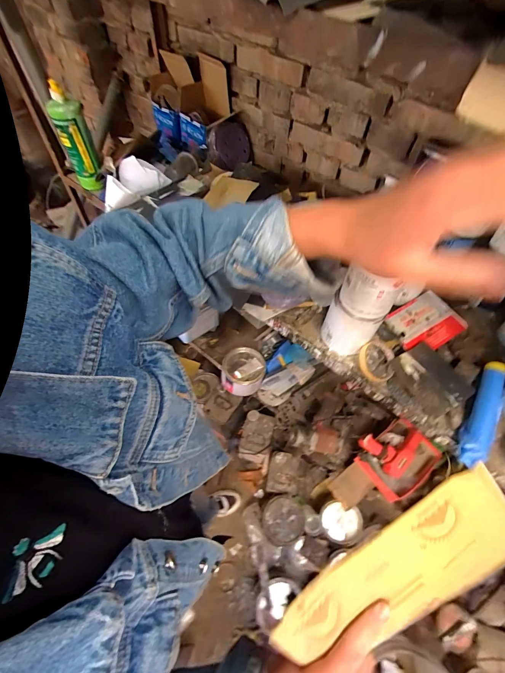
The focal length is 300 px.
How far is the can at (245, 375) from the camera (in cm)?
108.1
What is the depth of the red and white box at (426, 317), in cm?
70.3
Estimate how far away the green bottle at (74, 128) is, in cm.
85.3
